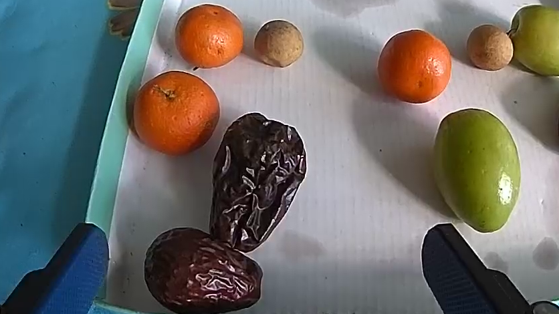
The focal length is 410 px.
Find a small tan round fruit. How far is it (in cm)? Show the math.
Position in the image: (279, 43)
Edge pixels: (253, 43), (303, 43)
Size in pixels = 303 − 253 = 50 px
Real size ≈ 2.5 cm
Depth = focal length × real size ÷ size in pixels = 410 × 2.5 ÷ 50 = 20.5 cm
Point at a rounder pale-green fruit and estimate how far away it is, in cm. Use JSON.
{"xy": [549, 40], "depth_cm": 17.9}
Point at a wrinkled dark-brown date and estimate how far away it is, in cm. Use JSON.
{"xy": [203, 272], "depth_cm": 13.6}
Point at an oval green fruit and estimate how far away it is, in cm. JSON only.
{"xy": [478, 168], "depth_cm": 14.4}
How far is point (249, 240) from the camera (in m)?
0.155
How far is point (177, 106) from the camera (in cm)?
17.3
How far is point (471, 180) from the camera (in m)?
0.145
